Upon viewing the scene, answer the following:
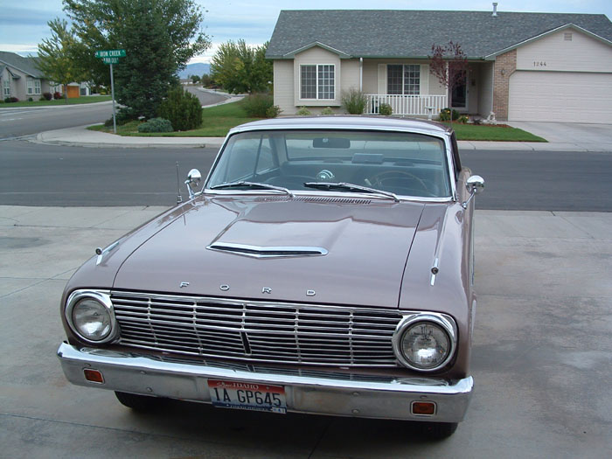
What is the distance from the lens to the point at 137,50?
2775 centimetres

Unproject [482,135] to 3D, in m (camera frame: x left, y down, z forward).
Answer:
(-6.05, -3.21, 23.08)

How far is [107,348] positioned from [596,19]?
111ft

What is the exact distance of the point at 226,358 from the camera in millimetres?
3354

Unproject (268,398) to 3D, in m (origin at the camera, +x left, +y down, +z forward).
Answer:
(0.18, 0.82, 3.26)

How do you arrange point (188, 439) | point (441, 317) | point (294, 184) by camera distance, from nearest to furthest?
point (441, 317)
point (188, 439)
point (294, 184)

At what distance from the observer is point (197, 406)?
427 cm

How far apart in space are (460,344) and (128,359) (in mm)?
1651

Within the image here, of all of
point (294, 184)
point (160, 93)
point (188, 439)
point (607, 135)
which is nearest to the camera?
point (188, 439)

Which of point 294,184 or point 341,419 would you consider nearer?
point 341,419

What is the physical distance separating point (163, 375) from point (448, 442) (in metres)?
1.64

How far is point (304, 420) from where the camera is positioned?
4.07m

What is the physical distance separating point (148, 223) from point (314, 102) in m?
26.2

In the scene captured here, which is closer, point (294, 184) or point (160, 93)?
point (294, 184)

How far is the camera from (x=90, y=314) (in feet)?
11.5

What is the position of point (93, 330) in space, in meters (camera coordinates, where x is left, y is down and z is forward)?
(1.11, 0.52, 3.51)

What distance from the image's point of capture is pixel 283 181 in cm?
491

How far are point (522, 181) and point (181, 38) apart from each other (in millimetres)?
23468

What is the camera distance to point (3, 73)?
2776 inches

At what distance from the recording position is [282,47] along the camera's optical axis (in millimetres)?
30219

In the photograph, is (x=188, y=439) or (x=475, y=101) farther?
(x=475, y=101)

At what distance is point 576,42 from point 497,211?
21.4 meters

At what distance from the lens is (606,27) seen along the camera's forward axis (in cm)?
3100
